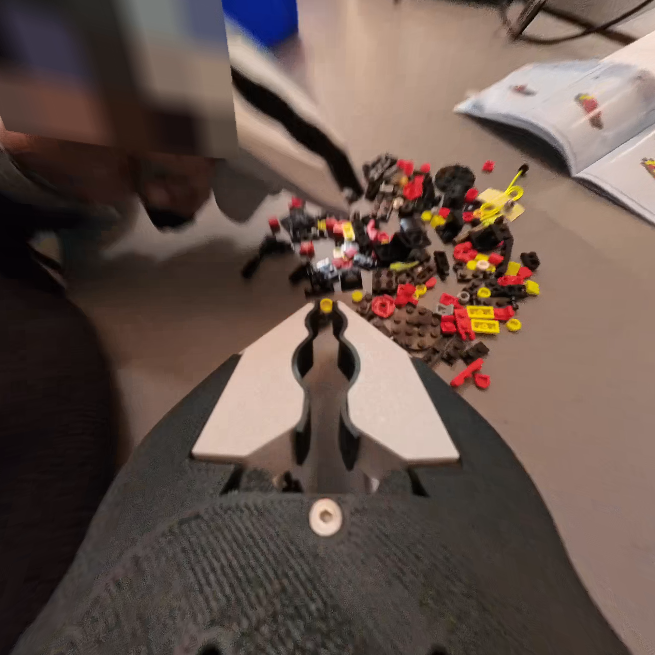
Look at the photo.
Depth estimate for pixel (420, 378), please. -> Its depth is about 8.6 centimeters.
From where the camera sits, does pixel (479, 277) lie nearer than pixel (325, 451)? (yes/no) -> No
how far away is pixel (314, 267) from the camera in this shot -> About 21.2 centimeters.
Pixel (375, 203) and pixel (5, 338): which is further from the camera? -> Pixel (375, 203) is further.
